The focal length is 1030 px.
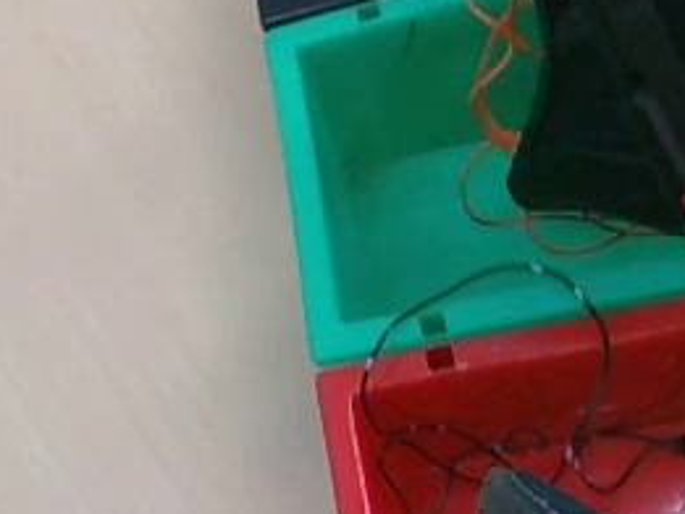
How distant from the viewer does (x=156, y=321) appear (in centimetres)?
38.8

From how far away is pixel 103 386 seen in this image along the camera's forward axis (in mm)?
379

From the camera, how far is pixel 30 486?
36.5 centimetres

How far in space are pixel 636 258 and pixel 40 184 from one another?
0.258 m

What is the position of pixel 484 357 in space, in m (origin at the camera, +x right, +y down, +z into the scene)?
(0.036, 0.027, 0.272)

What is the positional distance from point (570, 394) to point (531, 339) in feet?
0.100

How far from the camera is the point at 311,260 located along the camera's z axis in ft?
0.975

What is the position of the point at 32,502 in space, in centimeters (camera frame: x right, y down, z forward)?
(-11.4, 9.0, 36.2)

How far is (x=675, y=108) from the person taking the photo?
0.793ft

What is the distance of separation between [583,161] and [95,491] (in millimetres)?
201

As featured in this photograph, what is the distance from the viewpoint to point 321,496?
1.133 feet

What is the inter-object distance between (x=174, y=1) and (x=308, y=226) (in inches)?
7.88

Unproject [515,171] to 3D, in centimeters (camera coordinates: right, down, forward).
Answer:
(5.2, -2.5, 32.5)

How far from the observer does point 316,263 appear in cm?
29.7

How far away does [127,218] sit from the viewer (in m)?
0.412

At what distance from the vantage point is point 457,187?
1.265 feet

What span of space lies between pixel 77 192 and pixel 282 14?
0.132 m
